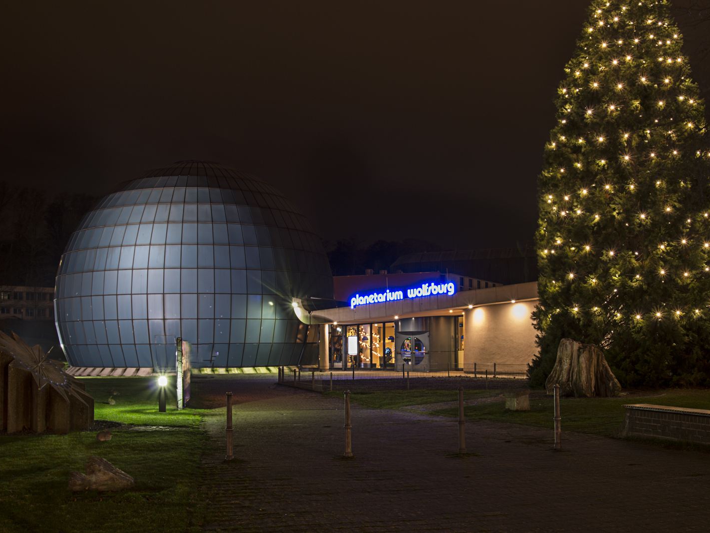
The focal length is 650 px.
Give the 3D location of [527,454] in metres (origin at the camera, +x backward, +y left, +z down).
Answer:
(-10.11, -2.71, 2.96)

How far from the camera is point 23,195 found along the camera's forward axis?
80501 millimetres

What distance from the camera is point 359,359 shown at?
50093 mm

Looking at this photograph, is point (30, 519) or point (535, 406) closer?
point (30, 519)

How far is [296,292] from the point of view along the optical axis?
4500cm

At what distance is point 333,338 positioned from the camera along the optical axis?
50.7 m

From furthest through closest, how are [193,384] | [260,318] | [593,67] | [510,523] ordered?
[260,318] → [193,384] → [593,67] → [510,523]

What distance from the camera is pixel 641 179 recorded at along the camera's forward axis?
20.6 m

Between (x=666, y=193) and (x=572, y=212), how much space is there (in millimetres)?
2914

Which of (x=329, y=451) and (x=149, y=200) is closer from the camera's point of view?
(x=329, y=451)

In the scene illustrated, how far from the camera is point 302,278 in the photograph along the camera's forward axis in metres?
45.7

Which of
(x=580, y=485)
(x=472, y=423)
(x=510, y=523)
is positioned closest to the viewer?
(x=510, y=523)

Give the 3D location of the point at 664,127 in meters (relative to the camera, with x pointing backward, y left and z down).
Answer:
(-19.73, -9.54, -4.27)

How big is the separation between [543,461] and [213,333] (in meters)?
34.2

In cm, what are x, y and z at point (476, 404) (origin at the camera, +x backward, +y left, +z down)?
(-1816, -342, 390)

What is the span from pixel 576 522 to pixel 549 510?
0.47 m

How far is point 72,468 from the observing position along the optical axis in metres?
8.72

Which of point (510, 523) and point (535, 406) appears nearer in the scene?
point (510, 523)

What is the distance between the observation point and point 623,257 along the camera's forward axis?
20.5 metres

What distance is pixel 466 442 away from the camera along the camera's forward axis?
452 inches

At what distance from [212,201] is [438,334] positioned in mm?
17596

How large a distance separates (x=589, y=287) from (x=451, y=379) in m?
11.9

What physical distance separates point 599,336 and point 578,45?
10046 mm
